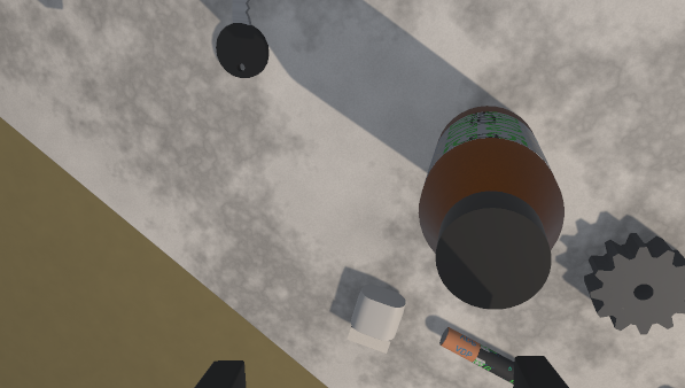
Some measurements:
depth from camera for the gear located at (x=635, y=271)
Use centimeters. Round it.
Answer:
21 cm
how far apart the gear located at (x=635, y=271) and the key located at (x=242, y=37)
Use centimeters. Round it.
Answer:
21 cm
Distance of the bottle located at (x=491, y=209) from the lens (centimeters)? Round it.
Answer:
12 cm
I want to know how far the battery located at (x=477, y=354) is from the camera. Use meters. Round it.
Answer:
0.25 m
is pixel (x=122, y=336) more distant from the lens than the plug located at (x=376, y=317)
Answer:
Yes
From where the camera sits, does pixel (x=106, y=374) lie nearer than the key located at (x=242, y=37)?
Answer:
No
